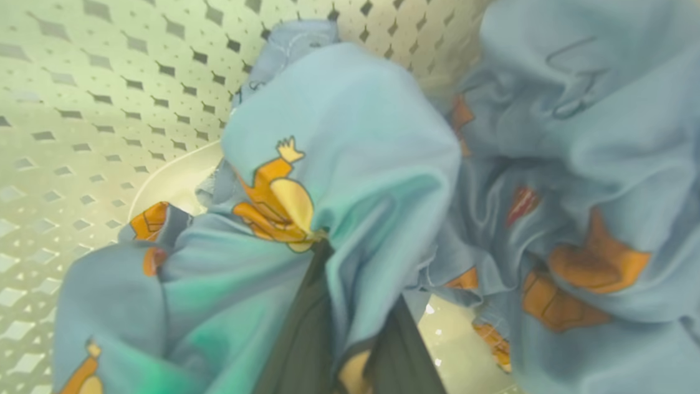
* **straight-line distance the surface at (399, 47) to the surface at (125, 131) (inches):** 4.7
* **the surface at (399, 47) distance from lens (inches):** 5.3
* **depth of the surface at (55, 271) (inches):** 4.7
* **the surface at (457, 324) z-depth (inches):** 7.3
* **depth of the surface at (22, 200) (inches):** 4.3
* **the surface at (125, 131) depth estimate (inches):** 5.0
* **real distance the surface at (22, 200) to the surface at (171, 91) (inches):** 2.6
